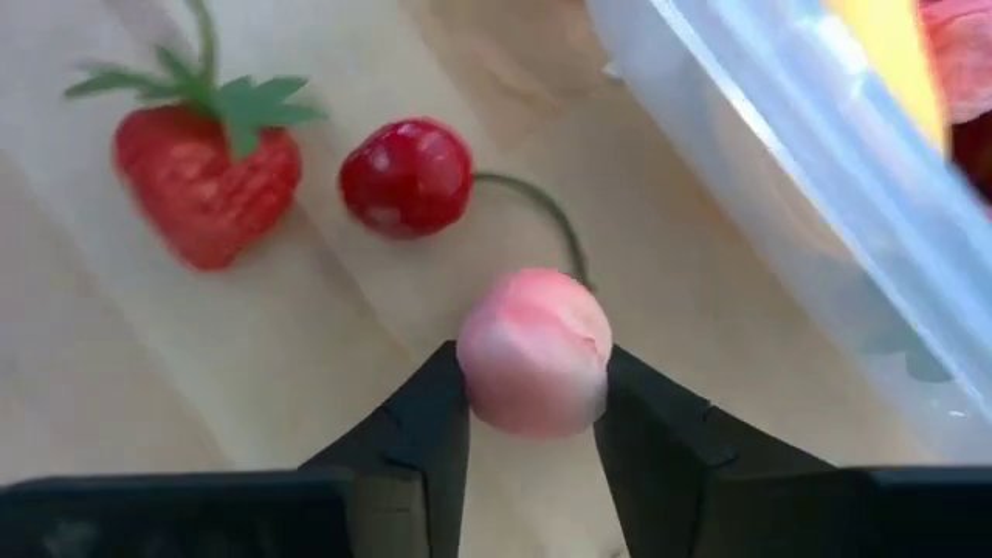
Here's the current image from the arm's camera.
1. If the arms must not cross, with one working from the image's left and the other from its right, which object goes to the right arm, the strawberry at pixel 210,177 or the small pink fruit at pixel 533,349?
The small pink fruit
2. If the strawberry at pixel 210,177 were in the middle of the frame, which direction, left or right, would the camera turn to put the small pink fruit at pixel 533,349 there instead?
Right
